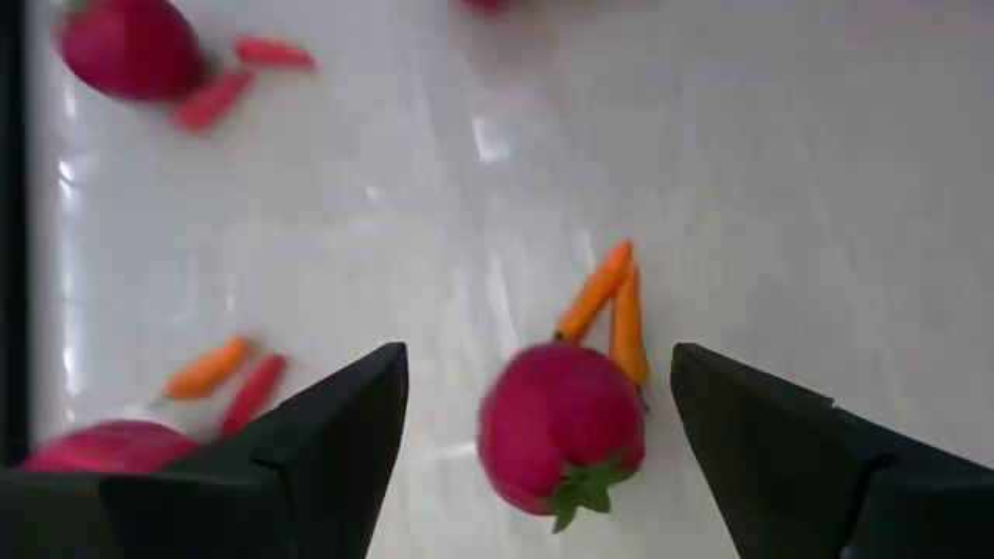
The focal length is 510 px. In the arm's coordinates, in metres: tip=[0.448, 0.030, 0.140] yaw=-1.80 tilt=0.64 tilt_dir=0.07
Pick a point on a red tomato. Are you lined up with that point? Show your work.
Red tomato: at (561, 427)
Where the gripper would land, going straight down: (575, 389)
Offset right in the picture ≈ -0.005 m
Offset up in the picture ≈ -0.014 m
Picture right, in the arm's axes = (cos(yaw), sin(yaw)) = (cos(-1.80), sin(-1.80)) = (-0.227, -0.974)
Picture up, in the arm's axes = (-sin(yaw), cos(yaw)) = (0.974, -0.227)
Move = offset right × picture right + offset up × picture up = -0.005 × (-0.227, -0.974) + (-0.014) × (0.974, -0.227) = (-0.013, 0.008) m
Goal = tip + move = (0.448, 0.030) + (-0.013, 0.008) = (0.435, 0.038) m
Distance to move = √((-0.013)² + 0.008²) = 0.015 m
Lined up (within 0.02 m)? 0.015 < 0.02, so yes
